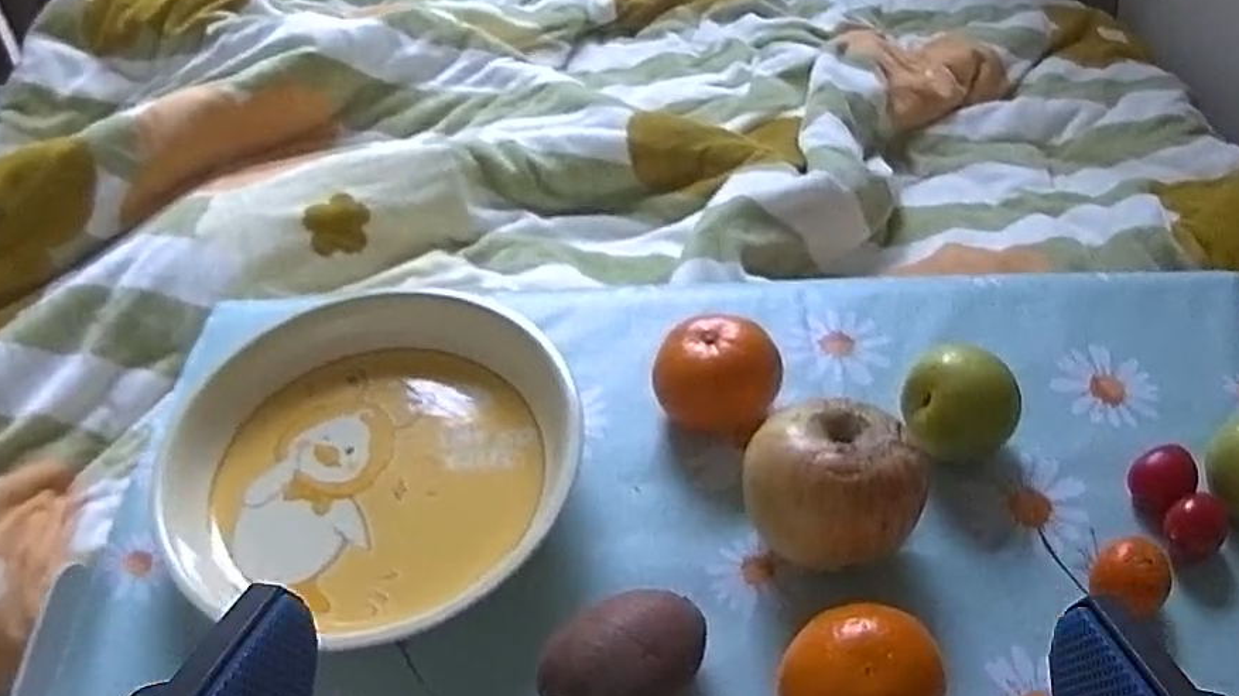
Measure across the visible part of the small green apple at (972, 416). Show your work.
Physical span ≈ 5.5 cm
Endpoints: (916, 360), (1003, 447)
Apparent span = √((1003 - 916)² + (447 - 360)²) = 123 px
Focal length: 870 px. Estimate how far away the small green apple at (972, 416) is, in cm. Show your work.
Distance = focal length · physical span / apparent span = 870 · 5.5 / 123 = 38.9 cm
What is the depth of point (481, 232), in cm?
81.3
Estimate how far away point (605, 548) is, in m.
0.360
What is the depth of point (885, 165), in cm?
89.2
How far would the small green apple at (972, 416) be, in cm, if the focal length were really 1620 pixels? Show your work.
Distance = focal length · physical span / apparent span = 1620 · 5.5 / 123 = 72.4 cm
